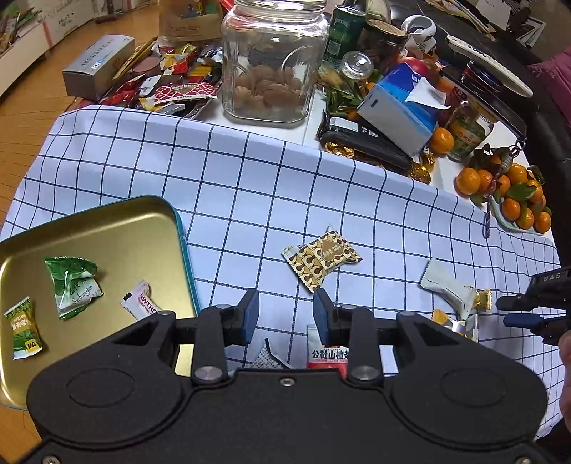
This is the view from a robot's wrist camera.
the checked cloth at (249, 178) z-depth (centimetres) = 28.7
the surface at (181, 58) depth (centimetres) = 37.7
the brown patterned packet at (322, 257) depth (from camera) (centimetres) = 25.9
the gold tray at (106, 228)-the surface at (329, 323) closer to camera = surface at (329, 323)
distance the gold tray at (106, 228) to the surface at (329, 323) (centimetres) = 27.4
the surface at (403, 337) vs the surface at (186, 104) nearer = surface at (403, 337)
